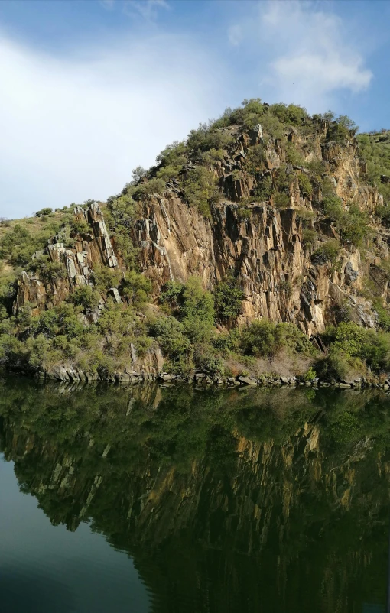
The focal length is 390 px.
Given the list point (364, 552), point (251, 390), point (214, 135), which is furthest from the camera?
point (214, 135)

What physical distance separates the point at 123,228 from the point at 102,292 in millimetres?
8875

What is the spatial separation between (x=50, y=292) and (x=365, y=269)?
3971 centimetres

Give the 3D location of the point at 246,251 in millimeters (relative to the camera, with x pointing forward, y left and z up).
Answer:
(49188, -6460, 6843)

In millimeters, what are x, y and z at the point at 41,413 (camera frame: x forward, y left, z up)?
(25422, 9918, -6950)

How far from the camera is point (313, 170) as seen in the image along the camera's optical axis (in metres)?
57.8

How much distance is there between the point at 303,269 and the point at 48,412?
35.0 metres

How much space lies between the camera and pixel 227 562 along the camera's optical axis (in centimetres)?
1111

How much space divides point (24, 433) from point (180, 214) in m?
35.3

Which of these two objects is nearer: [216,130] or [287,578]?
[287,578]

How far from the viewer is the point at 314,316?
1853 inches

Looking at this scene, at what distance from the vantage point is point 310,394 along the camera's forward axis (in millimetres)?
36969

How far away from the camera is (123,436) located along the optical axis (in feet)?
73.0

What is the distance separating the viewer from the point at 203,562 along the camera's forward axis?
11.1 m

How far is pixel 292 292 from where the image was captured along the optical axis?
157 feet

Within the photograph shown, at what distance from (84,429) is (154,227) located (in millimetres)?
29848

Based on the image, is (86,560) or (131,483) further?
(131,483)

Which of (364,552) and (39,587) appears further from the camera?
(364,552)

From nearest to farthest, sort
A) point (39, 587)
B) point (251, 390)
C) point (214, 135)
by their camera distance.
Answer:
1. point (39, 587)
2. point (251, 390)
3. point (214, 135)

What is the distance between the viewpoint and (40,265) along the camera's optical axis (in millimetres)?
42844

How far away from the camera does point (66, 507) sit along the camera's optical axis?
14047mm

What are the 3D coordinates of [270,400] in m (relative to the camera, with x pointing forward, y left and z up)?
(33.53, -6.43, -8.06)

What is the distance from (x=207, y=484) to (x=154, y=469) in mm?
2762
